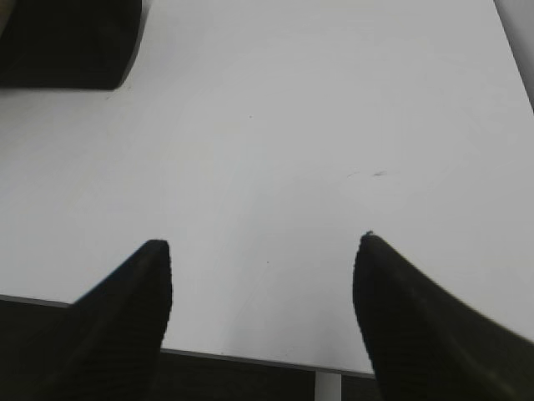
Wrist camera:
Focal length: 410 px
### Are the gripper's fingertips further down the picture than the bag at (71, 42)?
Yes.

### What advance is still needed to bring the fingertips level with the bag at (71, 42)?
Approximately 32.3 cm.

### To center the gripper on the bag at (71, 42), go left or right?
Left.

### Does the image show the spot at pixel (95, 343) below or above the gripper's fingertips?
Below.

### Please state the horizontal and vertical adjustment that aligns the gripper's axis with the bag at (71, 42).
Left by 17.9 cm, then up by 3.4 cm.

